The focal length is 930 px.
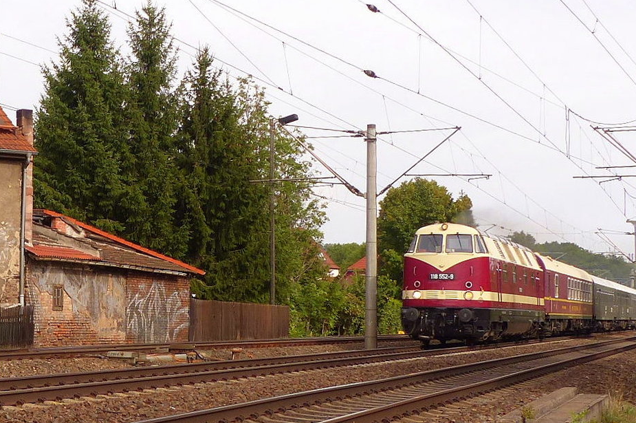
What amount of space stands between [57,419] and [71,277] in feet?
60.2

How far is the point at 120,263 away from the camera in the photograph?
3018 cm

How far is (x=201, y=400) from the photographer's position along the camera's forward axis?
1385 centimetres

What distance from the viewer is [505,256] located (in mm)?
30607

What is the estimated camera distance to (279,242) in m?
48.8

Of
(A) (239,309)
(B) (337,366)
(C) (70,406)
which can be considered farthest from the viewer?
(A) (239,309)

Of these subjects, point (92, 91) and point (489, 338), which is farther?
point (92, 91)

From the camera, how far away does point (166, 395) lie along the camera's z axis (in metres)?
14.3

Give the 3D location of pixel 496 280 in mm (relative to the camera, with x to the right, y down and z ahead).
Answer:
(5619, 2170, 29013)

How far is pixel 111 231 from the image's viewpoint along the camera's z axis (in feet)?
140

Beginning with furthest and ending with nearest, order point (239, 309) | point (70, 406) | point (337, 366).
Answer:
point (239, 309) → point (337, 366) → point (70, 406)

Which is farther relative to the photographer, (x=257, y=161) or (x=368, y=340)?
(x=257, y=161)

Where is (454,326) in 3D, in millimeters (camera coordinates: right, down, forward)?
(4169, 3500, 28052)

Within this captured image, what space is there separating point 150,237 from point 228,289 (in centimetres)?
445

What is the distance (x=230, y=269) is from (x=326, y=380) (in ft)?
90.9

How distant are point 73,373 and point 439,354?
1100 cm

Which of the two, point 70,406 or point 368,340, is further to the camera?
point 368,340

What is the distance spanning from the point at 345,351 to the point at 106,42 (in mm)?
24087

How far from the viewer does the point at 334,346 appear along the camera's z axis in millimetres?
32103

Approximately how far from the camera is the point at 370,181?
95.3ft

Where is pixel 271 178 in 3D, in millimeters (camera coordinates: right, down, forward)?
(-1934, -1387, 39094)

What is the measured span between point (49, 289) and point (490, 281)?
13.5 m

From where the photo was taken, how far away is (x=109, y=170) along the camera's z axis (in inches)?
1688
